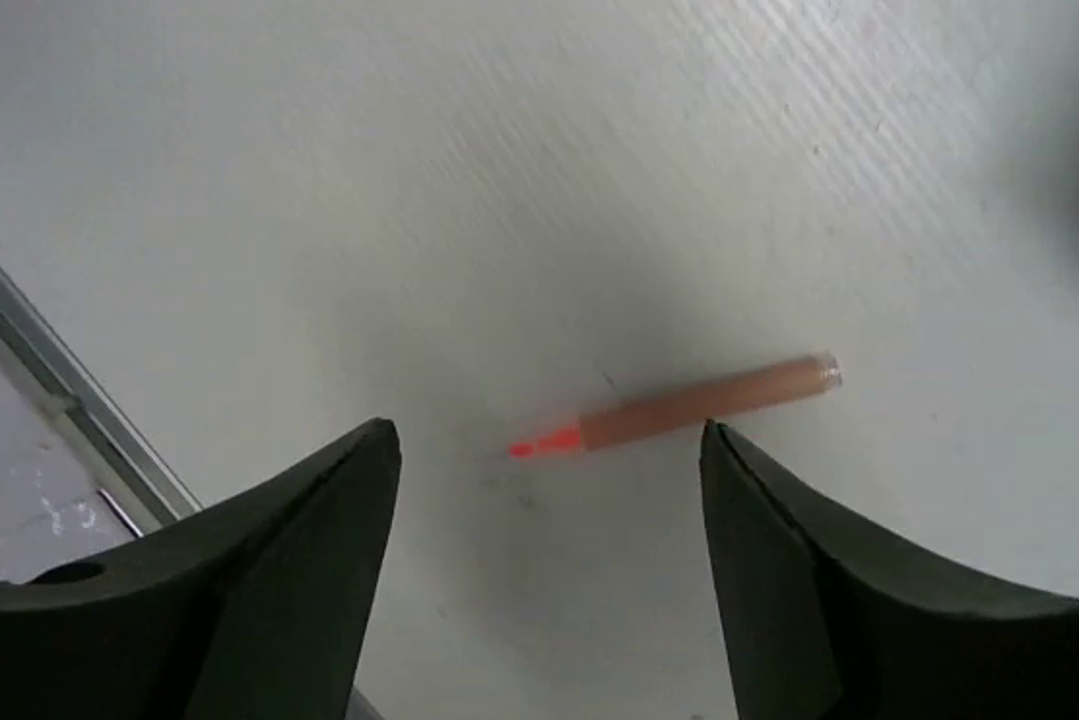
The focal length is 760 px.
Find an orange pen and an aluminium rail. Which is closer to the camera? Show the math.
Orange pen: pixel (695, 404), depth ≈ 23.8 cm
Aluminium rail: pixel (76, 400), depth ≈ 28.1 cm
Compare the depths: 23.8 < 28.1
Closer: orange pen
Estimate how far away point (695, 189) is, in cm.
22.5
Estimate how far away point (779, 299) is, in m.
0.230
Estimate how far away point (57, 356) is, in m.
0.278
